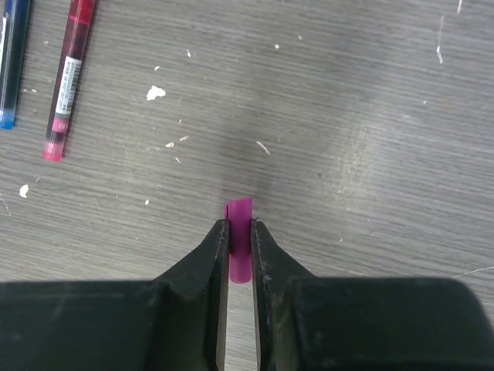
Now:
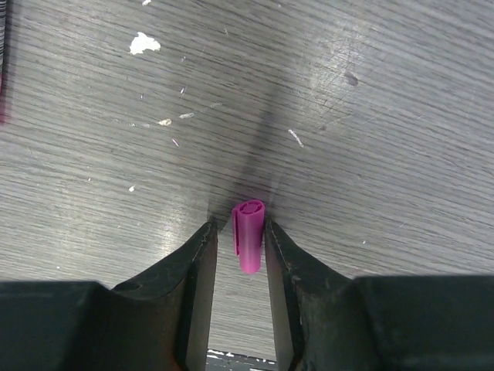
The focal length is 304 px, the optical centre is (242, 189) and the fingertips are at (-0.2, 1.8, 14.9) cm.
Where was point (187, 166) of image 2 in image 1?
[187, 178]
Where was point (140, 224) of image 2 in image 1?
[153, 234]
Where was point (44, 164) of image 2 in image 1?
[86, 186]
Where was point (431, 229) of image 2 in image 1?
[396, 221]
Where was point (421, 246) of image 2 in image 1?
[393, 240]
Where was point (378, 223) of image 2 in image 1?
[348, 219]
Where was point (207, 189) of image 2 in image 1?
[203, 197]
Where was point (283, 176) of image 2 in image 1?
[259, 180]
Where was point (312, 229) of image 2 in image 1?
[293, 229]
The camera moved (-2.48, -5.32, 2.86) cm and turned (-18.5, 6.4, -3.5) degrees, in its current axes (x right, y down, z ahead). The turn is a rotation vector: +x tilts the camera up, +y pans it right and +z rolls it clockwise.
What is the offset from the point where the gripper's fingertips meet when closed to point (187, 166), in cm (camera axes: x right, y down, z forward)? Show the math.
Same point in image 1: (187, 178)
Lens distortion: small
Without the rotation = (187, 178) rotated by (18.5, -6.4, 3.5) degrees = (150, 68)
Disparity in y = 68 - 166 = -98 px
Pixels from centre = 68 - 189 = -121 px
Depth = (focal length * move down - pixels from centre * move ahead) / disparity = (304 * (-5.32) - (-121) * 2.86) / (-98) = (-1617.28 - (-346.06)) / (-98) = -1271.22 / (-98) = 13.0 cm
Right of the camera = (x - centre x) * depth / focal length = (187 - 242) * 13.0 / 304 = -2.4 cm
Down from the camera = (y - centre y) * depth / focal length = (166 - 189) * 13.0 / 304 = -1.0 cm
From the fingertips = (right, down, depth) - fingertips = (-2.4, -1.0, 13.0) - (-0.2, 1.8, 14.9) = (-2.2, -2.8, -1.9) cm
Between the fingers? no
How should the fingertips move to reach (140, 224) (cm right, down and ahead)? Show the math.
Same point in image 1: (153, 234)
Lens distortion: small
Without the rotation = (153, 234) rotated by (18.5, -6.4, 3.5) degrees = (114, 128)
Disparity in y = 128 - 224 = -96 px
Pixels from centre = 128 - 189 = -61 px
Depth = (focal length * move down - pixels from centre * move ahead) / disparity = (304 * (-5.32) - (-61) * 2.86) / (-96) = (-1617.28 - (-174.46)) / (-96) = -1442.82 / (-96) = 15.0 cm
Right of the camera = (x - centre x) * depth / focal length = (140 - 242) * 15.0 / 304 = -5.0 cm
Down from the camera = (y - centre y) * depth / focal length = (224 - 189) * 15.0 / 304 = 1.7 cm
From the fingertips = (right, down, depth) - fingertips = (-5.0, 1.7, 15.0) - (-0.2, 1.8, 14.9) = (-4.8, -0.1, 0.1) cm
Between the fingers? maybe
